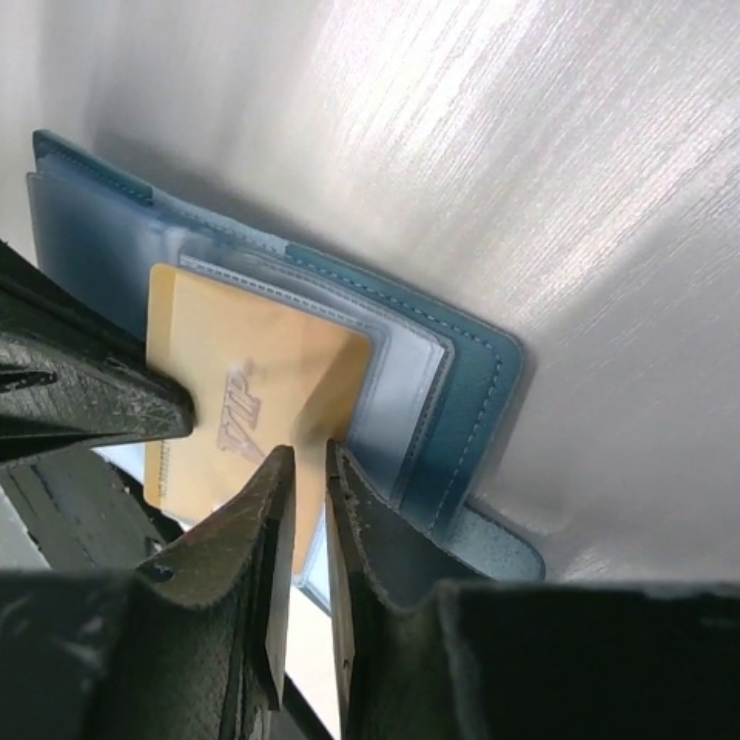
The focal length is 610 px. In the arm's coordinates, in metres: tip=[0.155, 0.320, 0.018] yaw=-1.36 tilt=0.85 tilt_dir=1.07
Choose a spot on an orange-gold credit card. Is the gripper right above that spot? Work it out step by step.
Orange-gold credit card: at (273, 373)
Where the gripper would land: (316, 454)
Gap right in the image ~ -0.010 m
Gap up in the image ~ 0.021 m
Image right, in the arm's axes = (cos(yaw), sin(yaw)) = (cos(-1.36), sin(-1.36)) = (0.209, -0.978)
Image up, in the arm's axes = (-sin(yaw), cos(yaw)) = (0.978, 0.209)
Move = gap right * image right + gap up * image up = -0.010 * (0.209, -0.978) + 0.021 * (0.978, 0.209) = (0.018, 0.014) m
New position = tip + move = (0.155, 0.320) + (0.018, 0.014) = (0.173, 0.334) m
Length of the move = sqrt(0.018**2 + 0.014**2) = 0.023 m
Lined up (within 0.02 m)? 0.023 >= 0.02, so no
